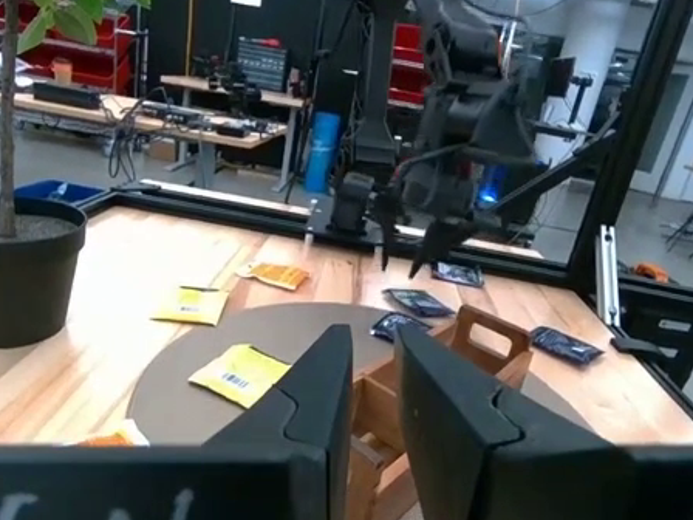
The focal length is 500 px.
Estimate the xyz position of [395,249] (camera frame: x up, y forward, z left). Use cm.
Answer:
(1.5, 77.7, -7.4)

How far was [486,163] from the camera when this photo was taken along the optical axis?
0.490 metres

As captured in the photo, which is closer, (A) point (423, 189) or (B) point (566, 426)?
(B) point (566, 426)

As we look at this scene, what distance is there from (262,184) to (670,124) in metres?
3.528

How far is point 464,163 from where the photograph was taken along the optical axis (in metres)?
0.499

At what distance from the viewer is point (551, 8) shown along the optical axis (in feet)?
14.069

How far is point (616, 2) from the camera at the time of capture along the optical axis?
13.876ft

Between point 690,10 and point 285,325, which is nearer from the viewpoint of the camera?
point 285,325

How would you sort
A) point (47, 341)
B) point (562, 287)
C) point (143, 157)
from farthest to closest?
point (143, 157) > point (562, 287) > point (47, 341)

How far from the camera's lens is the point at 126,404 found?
359 millimetres

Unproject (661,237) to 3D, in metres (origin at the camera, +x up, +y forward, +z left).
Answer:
(0.175, 3.972, -2.457)

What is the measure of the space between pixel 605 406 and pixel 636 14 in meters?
4.823

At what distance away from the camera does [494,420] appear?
66mm

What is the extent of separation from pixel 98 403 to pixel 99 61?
4079mm

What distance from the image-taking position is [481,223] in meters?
0.550

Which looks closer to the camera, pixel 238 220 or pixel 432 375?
pixel 432 375

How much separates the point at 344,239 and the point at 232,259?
0.186m

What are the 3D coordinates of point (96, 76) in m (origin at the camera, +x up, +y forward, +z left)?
(1.392, 3.719, 1.899)

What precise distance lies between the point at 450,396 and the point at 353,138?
26.56 inches

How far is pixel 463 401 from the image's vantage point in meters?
0.071

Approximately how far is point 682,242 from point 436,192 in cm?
430.0

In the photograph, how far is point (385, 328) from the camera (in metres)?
0.531

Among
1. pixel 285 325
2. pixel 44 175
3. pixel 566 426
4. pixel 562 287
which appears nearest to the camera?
pixel 566 426
